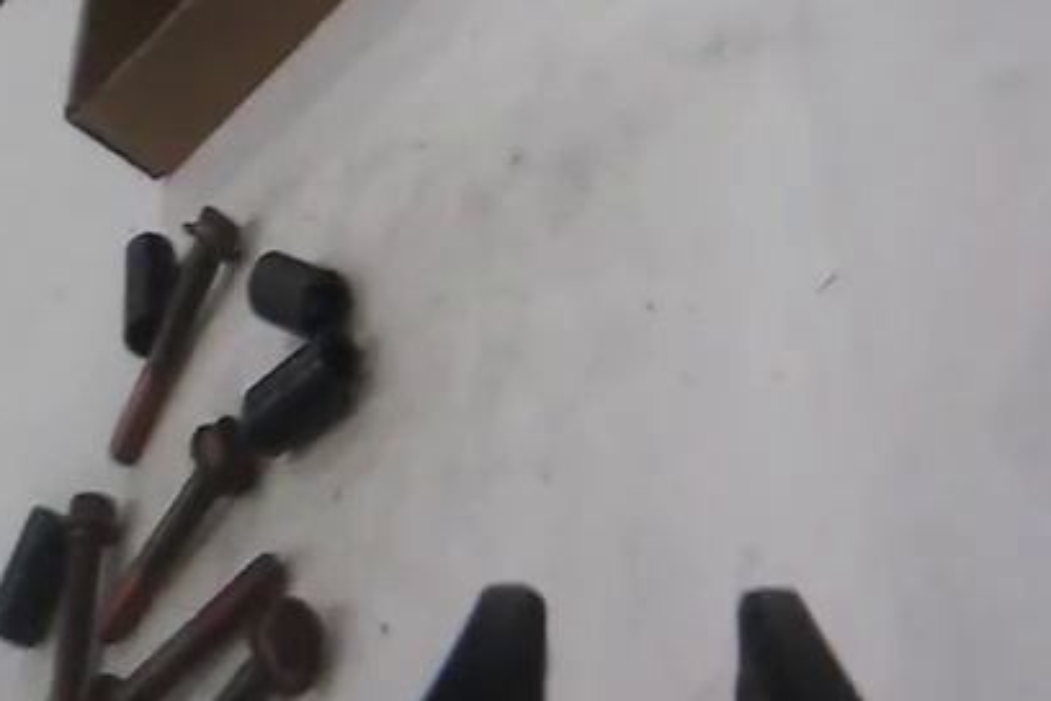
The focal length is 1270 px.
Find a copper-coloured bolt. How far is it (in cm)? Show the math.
Location: (225, 465)
Edge pixels: (138, 624), (242, 425)
Apparent size = √((242 − 138)² + (624 − 425)²) = 225 px
True size ≈ 6.1 cm
Distance = focal length × true size ÷ apparent size = 1270 × 6.1 ÷ 225 = 34.4 cm
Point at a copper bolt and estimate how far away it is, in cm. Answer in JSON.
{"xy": [117, 699], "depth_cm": 31.3}
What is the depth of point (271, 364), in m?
0.35
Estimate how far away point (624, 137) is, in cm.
29.0
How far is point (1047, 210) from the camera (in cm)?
20.4
